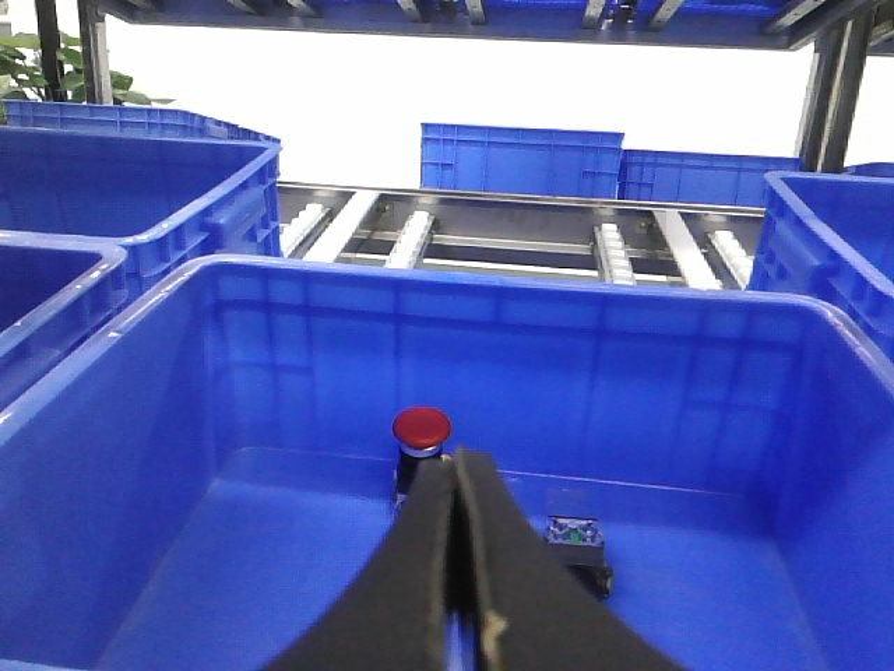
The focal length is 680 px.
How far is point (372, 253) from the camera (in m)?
1.105
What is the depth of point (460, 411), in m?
0.493
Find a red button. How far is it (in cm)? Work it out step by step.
Position in the image: (421, 427)
Endpoints: (393, 428), (450, 428)
Size in pixels = 450 − 393 = 57 px
True size ≈ 3.7 cm
Distance = focal length × true size / size in pixels = 680 × 3.7 / 57 = 44.1 cm
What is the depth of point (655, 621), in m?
0.406
